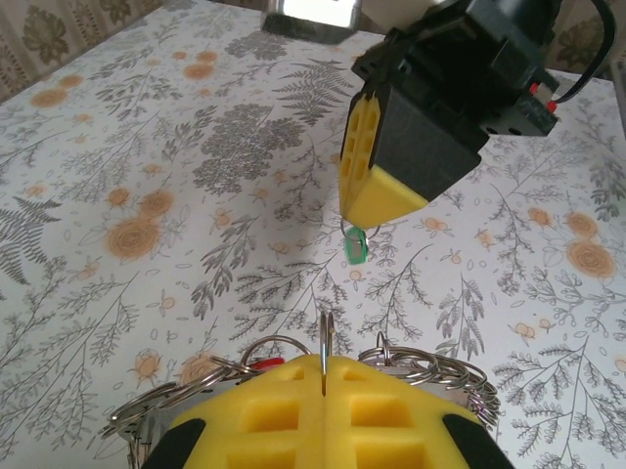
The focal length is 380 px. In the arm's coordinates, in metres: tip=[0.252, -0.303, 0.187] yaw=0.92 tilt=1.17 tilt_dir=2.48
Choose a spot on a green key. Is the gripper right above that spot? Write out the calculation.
Green key: at (355, 245)
Going straight down, the gripper lands: below the picture
Gap right in the picture ≈ 0.021 m
Gap up in the picture ≈ 0.105 m
Picture right, in the arm's axes = (cos(yaw), sin(yaw)) = (cos(0.92), sin(0.92)) = (0.606, 0.796)
Picture up, in the arm's axes = (-sin(yaw), cos(yaw)) = (-0.796, 0.606)
Move = gap right * picture right + gap up * picture up = 0.021 * (0.606, 0.796) + 0.105 * (-0.796, 0.606) = (-0.071, 0.080) m
New position = tip + move = (0.252, -0.303) + (-0.071, 0.080) = (0.181, -0.223) m
Length of the move = sqrt((-0.071)^2 + 0.080^2) = 0.107 m
Lined up (within 0.02 m)? 0.107 >= 0.02, so no
